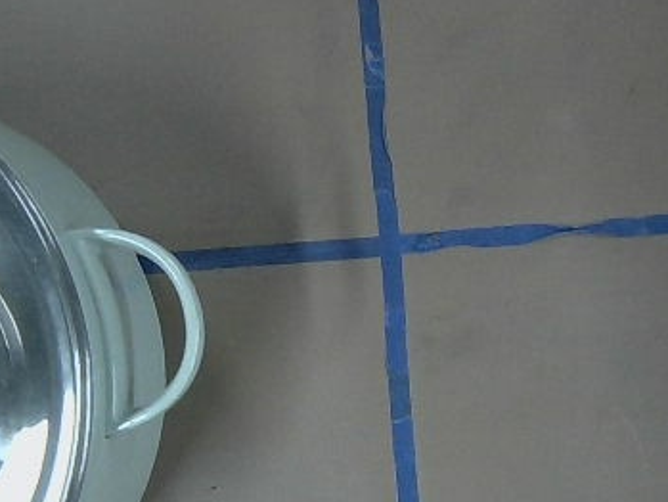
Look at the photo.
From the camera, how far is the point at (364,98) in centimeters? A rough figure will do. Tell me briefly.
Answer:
44 cm from the camera.
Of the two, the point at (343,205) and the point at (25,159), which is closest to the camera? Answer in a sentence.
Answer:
Pretty sure it's the point at (25,159).
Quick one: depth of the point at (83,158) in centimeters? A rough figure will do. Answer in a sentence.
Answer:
Its depth is about 45 cm.
